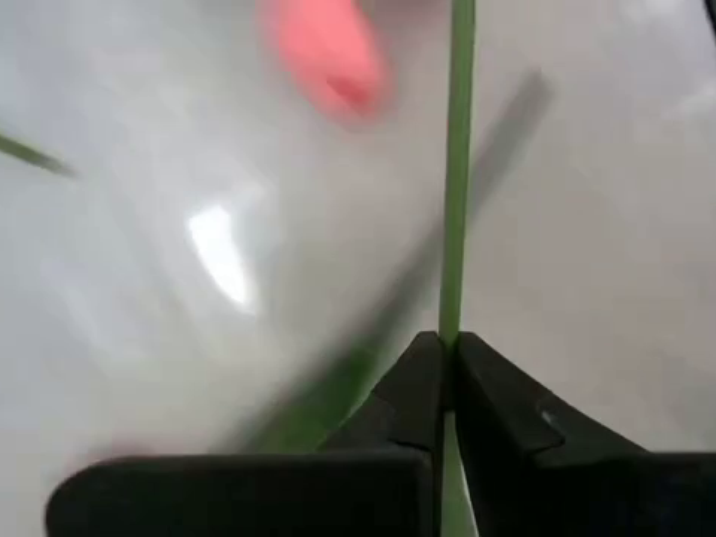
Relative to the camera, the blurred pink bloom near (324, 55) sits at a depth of sixteen centimetres.
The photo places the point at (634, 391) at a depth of nineteen centimetres.
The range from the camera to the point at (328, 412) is twenty centimetres.
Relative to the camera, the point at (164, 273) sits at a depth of nineteen centimetres.
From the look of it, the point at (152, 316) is nineteen centimetres from the camera.
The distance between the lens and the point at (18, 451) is twenty centimetres.
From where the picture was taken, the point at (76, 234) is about nineteen centimetres away.
